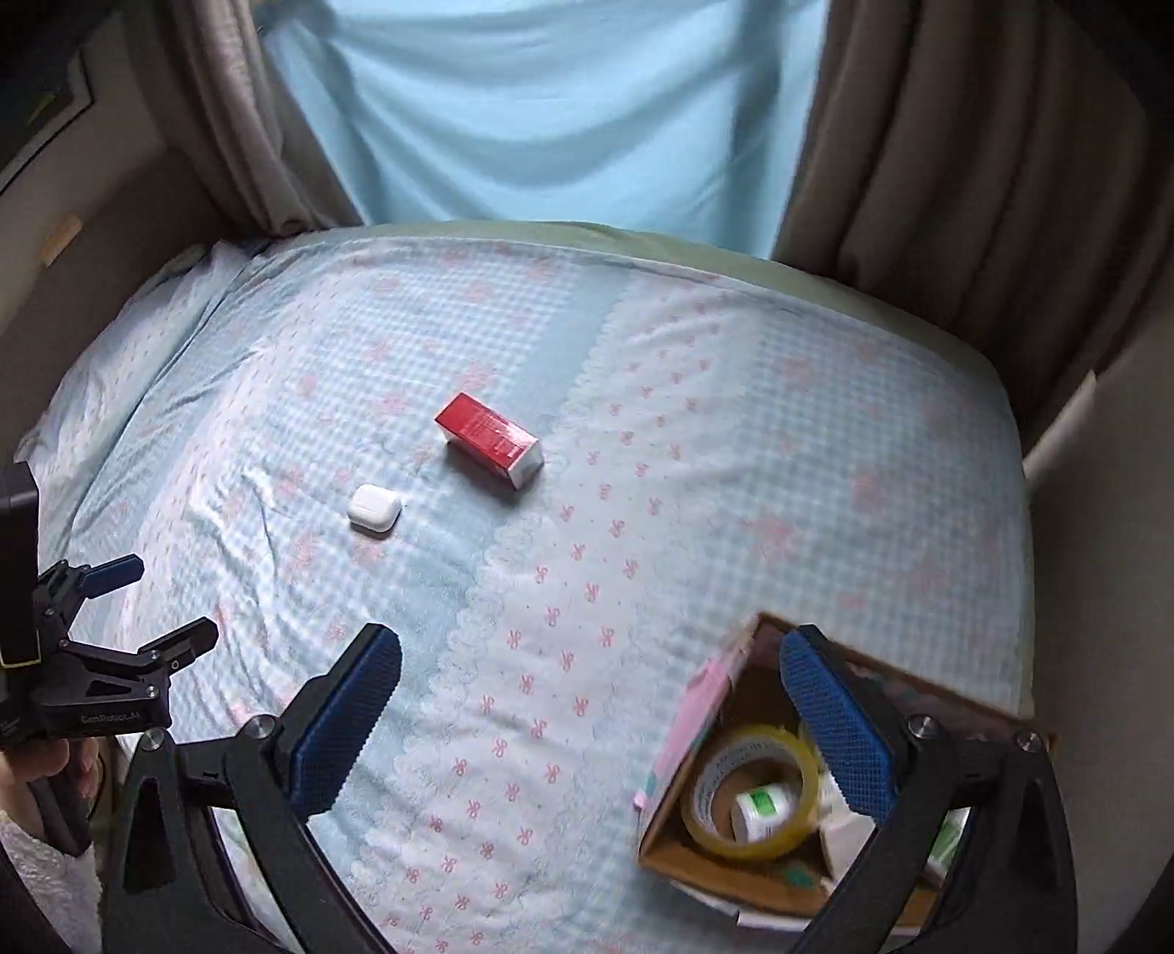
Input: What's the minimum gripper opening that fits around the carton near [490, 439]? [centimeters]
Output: 4.8 centimeters
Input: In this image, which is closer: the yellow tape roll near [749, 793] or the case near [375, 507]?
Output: the yellow tape roll
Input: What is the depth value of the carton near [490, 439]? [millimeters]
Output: 409 millimeters
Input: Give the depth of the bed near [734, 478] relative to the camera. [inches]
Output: 16.1 inches
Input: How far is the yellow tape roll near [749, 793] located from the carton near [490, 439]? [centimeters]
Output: 36.9 centimeters
